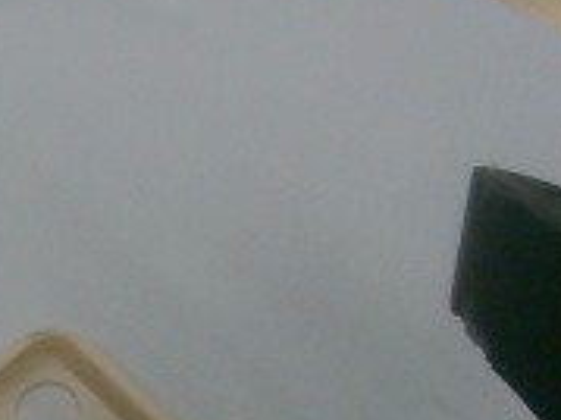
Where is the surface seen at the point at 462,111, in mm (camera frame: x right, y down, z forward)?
(75, -43, 310)

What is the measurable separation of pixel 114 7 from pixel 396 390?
0.21 meters

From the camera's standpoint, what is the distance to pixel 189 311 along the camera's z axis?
21.8cm

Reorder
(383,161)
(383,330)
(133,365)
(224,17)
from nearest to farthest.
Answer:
(133,365)
(383,330)
(383,161)
(224,17)

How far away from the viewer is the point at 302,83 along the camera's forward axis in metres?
0.30

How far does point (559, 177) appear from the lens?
0.29m

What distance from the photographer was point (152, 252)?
229 mm

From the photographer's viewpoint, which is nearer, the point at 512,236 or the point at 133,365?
the point at 512,236

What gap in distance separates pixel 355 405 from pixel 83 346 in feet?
0.27

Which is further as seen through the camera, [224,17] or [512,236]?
[224,17]

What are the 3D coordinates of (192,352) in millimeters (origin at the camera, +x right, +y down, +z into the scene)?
(-27, 43, 210)

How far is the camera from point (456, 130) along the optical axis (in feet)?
0.99

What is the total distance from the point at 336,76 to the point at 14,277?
169mm

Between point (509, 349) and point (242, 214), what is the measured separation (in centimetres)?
16.1

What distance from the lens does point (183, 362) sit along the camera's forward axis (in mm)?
207

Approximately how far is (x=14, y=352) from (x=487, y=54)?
0.26 meters

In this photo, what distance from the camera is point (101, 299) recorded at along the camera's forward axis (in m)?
0.21

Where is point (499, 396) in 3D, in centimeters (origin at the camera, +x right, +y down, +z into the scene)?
(6.3, 5.5, 22.6)

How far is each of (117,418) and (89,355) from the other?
19 mm

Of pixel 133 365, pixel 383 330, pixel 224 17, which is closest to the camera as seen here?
pixel 133 365

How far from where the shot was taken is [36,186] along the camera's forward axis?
0.23 m

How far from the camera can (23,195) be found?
0.23m
